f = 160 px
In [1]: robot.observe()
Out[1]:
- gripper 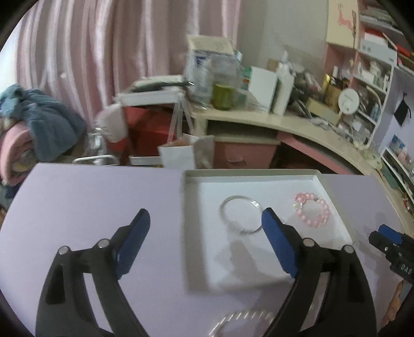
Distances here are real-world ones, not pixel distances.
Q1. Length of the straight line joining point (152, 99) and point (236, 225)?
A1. 0.427m

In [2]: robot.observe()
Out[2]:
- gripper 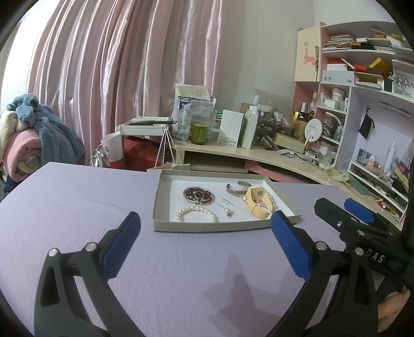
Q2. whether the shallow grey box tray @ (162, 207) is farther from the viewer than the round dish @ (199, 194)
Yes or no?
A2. no

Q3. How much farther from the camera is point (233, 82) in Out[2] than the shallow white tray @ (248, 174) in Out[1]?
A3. 0.716m

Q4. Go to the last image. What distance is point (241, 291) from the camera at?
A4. 0.161m

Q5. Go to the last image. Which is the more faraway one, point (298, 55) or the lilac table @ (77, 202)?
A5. point (298, 55)

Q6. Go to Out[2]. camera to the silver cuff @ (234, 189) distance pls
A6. 0.406m

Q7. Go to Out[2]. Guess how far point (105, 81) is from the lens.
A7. 0.728m

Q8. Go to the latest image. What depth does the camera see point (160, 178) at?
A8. 0.364m

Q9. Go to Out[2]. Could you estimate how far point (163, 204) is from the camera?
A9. 0.306m

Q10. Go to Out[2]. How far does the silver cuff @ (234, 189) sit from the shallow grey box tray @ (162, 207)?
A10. 0.194m

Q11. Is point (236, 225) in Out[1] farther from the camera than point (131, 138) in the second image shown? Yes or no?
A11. no

